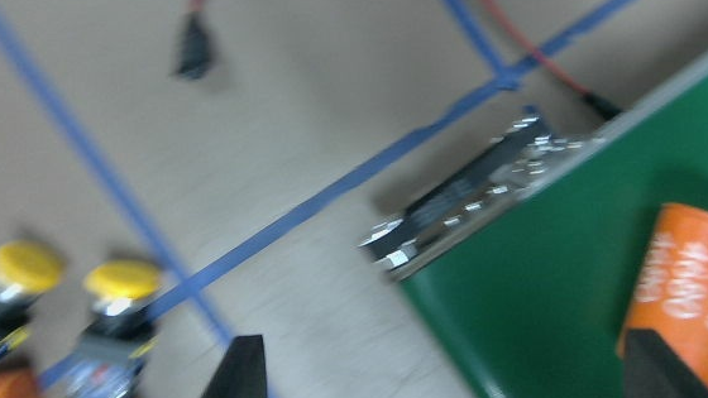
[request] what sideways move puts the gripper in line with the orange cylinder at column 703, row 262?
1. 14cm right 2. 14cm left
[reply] 1. 14cm right
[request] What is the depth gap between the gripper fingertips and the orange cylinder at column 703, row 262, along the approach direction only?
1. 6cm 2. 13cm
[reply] 2. 13cm
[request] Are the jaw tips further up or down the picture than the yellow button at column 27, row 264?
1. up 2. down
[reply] 2. down
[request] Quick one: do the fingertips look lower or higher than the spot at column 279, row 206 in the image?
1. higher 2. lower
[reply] 2. lower
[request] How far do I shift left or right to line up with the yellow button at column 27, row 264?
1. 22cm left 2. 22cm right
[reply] 1. 22cm left
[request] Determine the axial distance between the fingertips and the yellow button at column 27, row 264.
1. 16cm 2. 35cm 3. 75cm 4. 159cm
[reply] 1. 16cm
